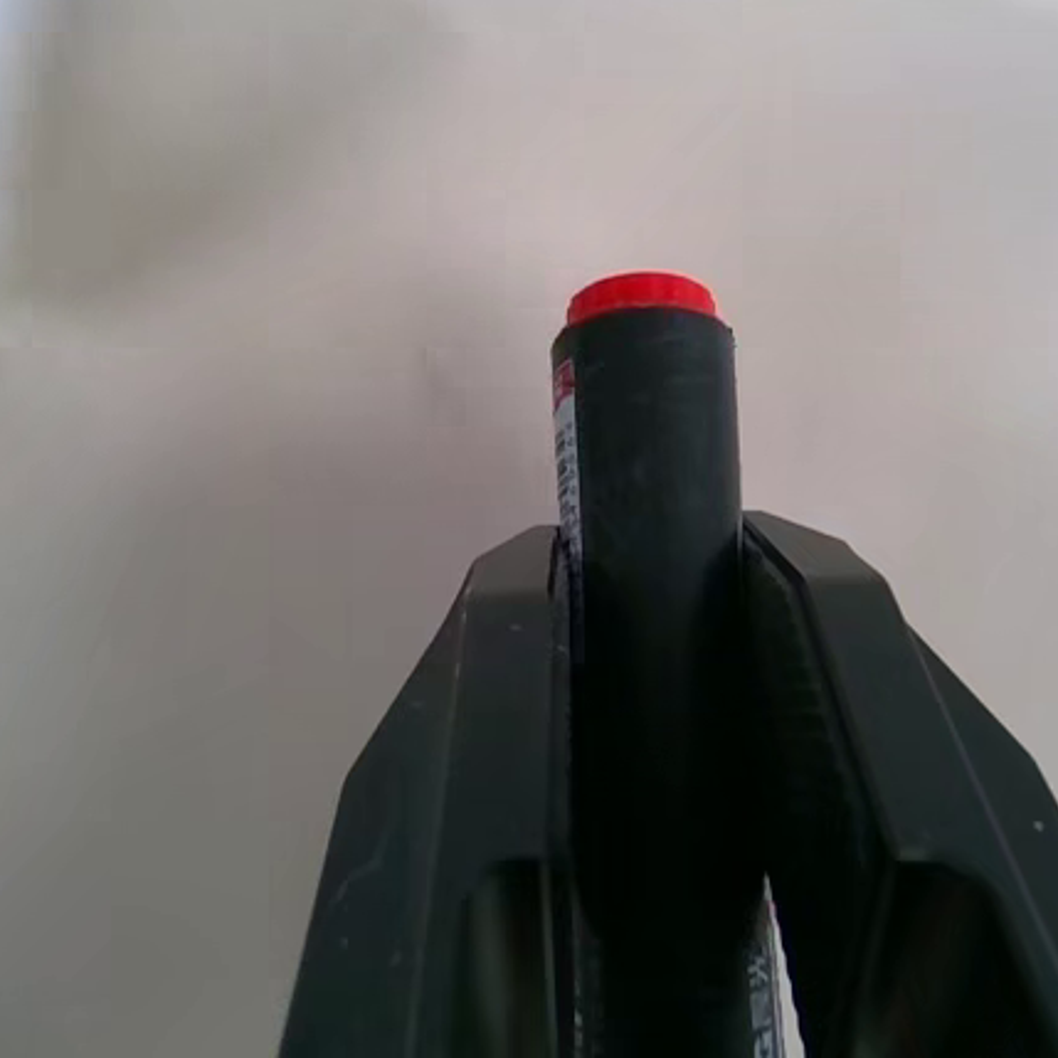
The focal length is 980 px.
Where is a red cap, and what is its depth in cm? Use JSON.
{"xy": [630, 292], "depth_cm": 9.3}
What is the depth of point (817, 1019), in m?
0.06
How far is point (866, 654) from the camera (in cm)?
6.6
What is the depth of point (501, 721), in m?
0.06
